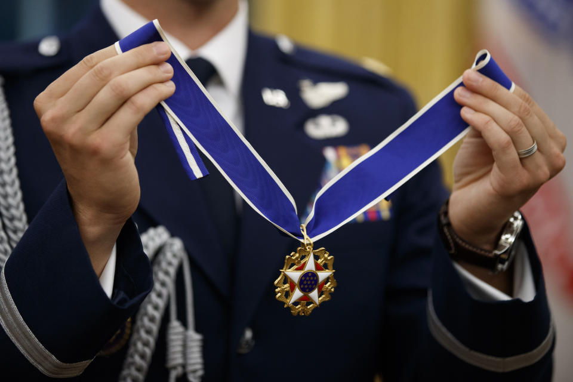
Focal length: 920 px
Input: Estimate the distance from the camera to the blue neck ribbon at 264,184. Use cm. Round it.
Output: 83 cm.
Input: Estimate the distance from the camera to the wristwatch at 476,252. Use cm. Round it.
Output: 88 cm.
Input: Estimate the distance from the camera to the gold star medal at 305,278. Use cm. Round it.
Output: 80 cm.
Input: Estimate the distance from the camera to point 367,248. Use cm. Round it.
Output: 101 cm.
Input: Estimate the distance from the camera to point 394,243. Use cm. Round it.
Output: 106 cm.
